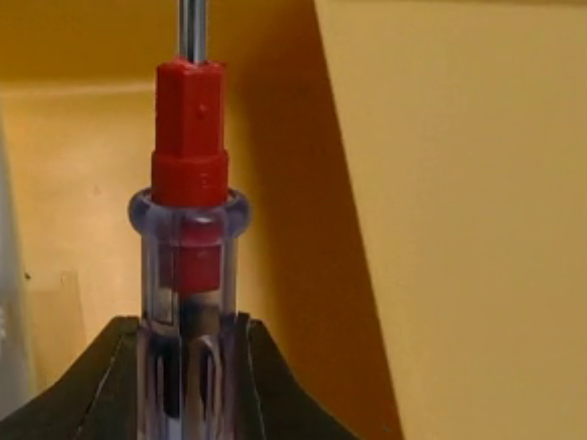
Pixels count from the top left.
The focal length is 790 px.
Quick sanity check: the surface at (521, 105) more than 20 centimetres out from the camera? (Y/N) Y.
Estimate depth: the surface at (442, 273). Approx. 22.7 centimetres.
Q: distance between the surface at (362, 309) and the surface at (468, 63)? Approx. 8.7 centimetres.
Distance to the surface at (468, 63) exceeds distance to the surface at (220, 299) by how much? Approx. 11.9 centimetres.
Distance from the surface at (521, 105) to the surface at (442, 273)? Approx. 6.6 centimetres.
